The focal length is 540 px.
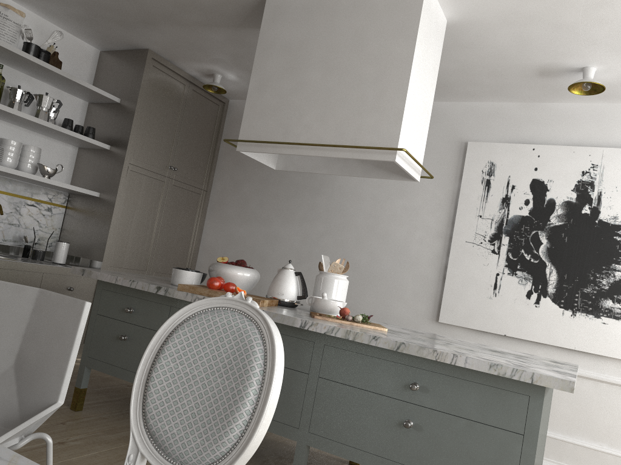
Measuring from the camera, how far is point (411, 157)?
2.48 m

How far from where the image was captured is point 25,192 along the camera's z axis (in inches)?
154

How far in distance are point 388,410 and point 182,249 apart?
3.12 meters

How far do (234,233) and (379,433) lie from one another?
298cm

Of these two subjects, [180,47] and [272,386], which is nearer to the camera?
[272,386]

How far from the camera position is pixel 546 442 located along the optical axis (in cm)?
338

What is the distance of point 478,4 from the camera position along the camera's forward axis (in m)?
2.67

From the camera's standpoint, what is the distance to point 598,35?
108 inches

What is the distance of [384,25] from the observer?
8.50ft

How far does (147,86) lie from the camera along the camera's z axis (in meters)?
4.15

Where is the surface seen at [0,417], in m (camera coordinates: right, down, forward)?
(-0.73, 0.43, 1.26)

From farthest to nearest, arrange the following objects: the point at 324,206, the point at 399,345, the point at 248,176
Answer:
the point at 248,176
the point at 324,206
the point at 399,345

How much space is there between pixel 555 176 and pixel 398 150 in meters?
1.72

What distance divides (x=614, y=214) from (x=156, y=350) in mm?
3162

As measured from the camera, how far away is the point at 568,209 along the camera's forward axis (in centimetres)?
352

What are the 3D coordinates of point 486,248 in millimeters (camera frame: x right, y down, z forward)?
(1217, 111, 3714)

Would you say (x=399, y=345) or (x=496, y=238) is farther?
(x=496, y=238)

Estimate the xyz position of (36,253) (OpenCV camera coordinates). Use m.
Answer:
(-1.93, 0.15, 3.79)

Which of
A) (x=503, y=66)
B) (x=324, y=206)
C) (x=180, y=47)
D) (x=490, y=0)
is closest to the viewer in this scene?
(x=490, y=0)

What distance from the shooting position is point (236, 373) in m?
1.11

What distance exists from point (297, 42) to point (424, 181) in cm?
165

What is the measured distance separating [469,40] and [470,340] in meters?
1.96

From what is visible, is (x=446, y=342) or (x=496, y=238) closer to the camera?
(x=446, y=342)
